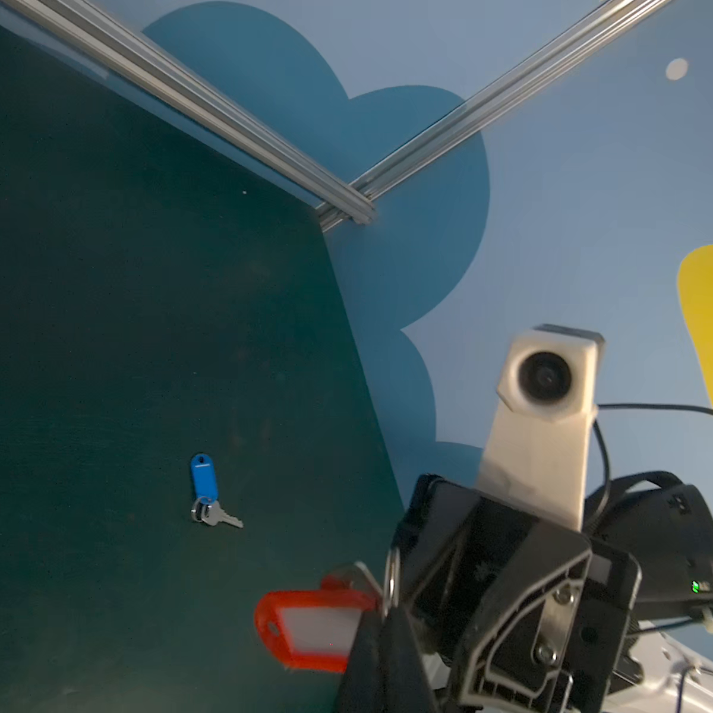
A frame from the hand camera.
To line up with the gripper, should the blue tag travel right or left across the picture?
right

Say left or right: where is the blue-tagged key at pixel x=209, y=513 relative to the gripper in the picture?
left

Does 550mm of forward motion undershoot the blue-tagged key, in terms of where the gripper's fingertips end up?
no

